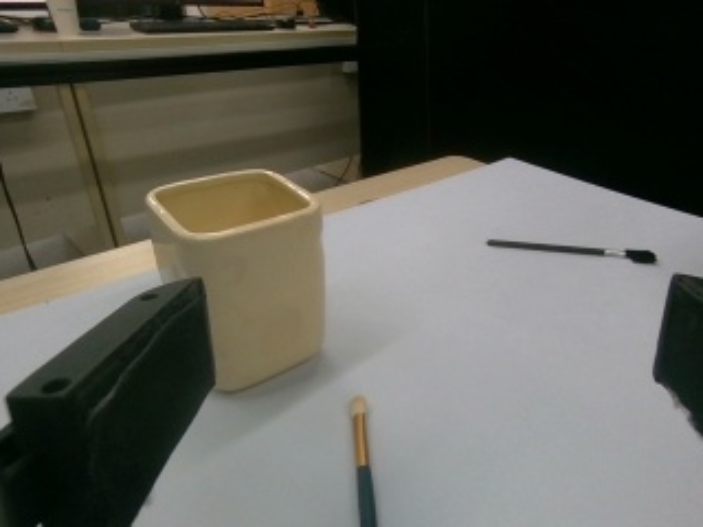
Say the depth of pixel (304, 161). Give it in centimeters. 183
Say the depth of pixel (427, 99). Give it in centimeters. 151
Say the depth of pixel (137, 174). Give it in centimeters. 144
